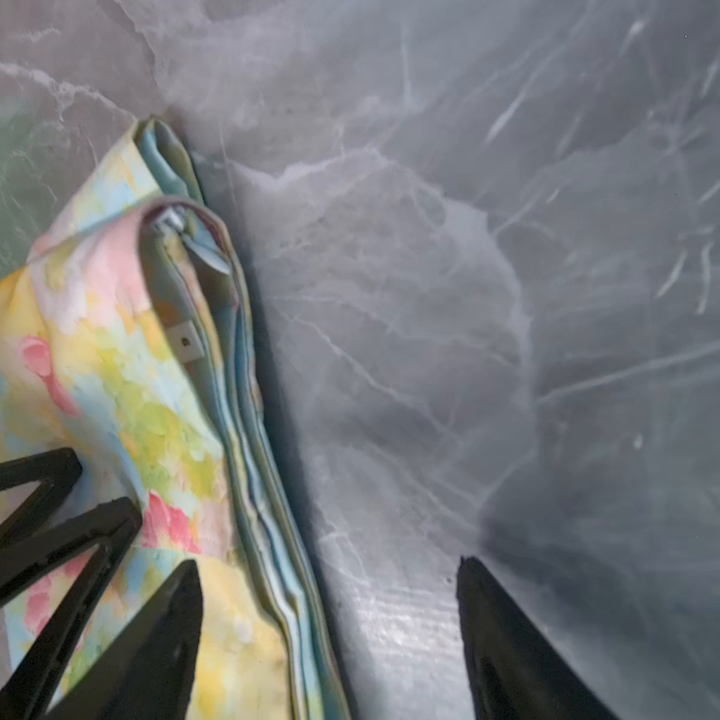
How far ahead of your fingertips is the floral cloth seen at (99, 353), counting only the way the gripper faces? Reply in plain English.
In the gripper's forward direction, the gap from the tips to the floral cloth seen at (99, 353) measures 0.06 metres.
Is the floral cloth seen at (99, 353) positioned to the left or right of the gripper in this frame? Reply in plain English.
Compared with the jaws, the floral cloth seen at (99, 353) is off to the left.
